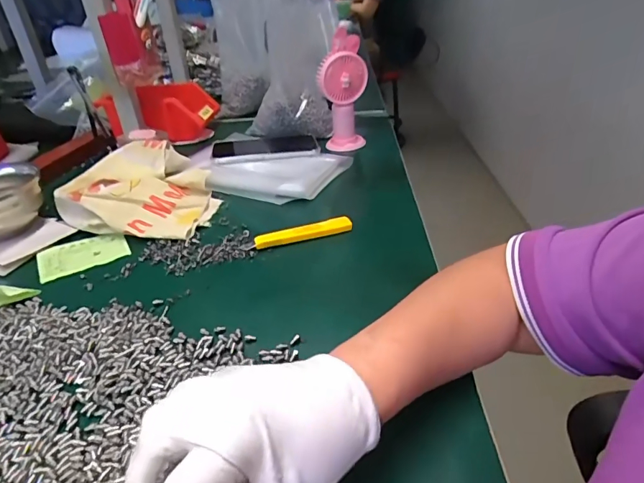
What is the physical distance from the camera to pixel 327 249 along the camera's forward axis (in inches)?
19.89

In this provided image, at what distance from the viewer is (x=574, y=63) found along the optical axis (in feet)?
2.089

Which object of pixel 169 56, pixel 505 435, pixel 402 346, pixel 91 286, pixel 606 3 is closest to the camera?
pixel 402 346

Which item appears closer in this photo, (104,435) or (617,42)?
(104,435)

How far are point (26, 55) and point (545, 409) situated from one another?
130.0cm

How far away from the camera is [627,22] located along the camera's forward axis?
589 mm

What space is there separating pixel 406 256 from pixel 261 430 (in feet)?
1.162

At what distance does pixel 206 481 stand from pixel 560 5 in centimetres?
58.2

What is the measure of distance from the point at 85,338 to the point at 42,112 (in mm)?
546

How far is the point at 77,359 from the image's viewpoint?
37.0 centimetres

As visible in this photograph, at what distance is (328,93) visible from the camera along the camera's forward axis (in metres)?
0.712

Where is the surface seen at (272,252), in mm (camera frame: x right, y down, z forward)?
(-57, 13, 495)

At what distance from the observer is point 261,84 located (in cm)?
91.8

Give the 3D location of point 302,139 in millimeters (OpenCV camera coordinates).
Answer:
(-35, -178, 761)

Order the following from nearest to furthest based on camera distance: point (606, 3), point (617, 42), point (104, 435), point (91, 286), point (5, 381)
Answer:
point (104, 435) < point (5, 381) < point (91, 286) < point (606, 3) < point (617, 42)

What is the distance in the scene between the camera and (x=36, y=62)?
1.040 meters

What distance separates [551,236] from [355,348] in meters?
0.188

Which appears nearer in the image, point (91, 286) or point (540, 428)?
point (91, 286)

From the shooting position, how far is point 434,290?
0.342 meters

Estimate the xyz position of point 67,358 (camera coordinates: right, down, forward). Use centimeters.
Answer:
(-21.6, 9.9, 37.0)

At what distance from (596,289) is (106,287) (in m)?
0.442

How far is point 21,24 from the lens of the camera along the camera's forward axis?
3.231ft

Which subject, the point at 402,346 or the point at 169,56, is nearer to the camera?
the point at 402,346
